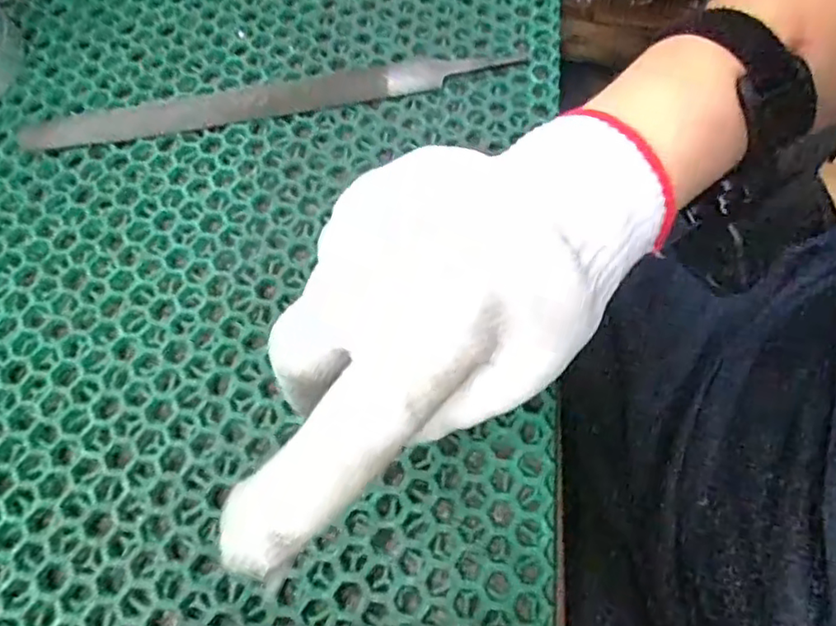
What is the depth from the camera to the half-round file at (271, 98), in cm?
30.8
